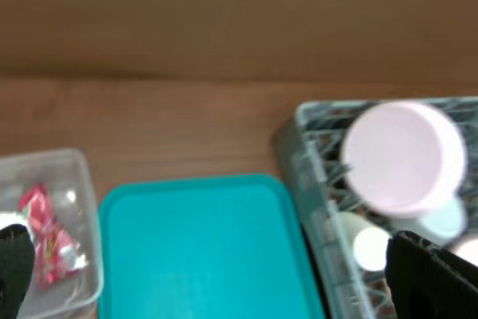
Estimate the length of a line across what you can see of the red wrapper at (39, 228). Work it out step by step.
Actual span ≈ 12.4 cm
Endpoints: (23, 195), (64, 277)
Apparent span = √((64 − 23)² + (277 − 195)²) = 92 px
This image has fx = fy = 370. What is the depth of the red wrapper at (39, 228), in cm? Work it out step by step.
Distance = focal length × actual span ÷ apparent span = 370 × 12.4 ÷ 92 = 49.9 cm
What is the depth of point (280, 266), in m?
0.566
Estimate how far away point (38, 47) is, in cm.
59.0
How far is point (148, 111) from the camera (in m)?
0.663
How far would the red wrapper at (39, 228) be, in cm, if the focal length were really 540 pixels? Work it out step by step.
Distance = focal length × actual span ÷ apparent span = 540 × 12.4 ÷ 92 = 72.8 cm
